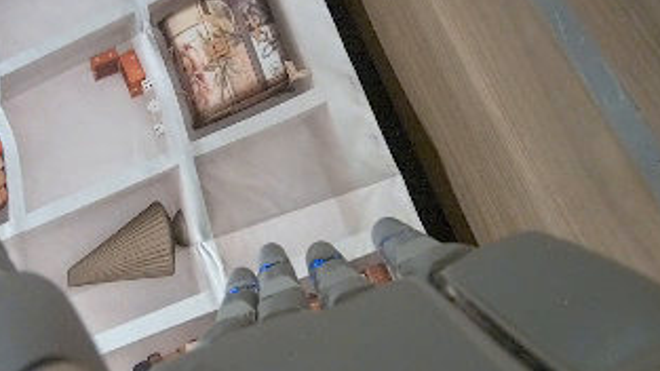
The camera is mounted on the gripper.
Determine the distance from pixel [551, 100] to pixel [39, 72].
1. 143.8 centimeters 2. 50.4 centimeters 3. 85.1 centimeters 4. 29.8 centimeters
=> 2.
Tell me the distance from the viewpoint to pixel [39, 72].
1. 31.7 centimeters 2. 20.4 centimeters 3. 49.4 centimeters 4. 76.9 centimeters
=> 3.
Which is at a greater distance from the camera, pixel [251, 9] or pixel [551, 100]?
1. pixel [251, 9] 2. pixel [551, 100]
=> 1.
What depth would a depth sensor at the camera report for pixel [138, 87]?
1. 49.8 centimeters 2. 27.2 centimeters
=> 1.
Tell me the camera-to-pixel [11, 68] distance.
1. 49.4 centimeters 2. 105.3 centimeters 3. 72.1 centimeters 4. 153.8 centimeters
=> 1.
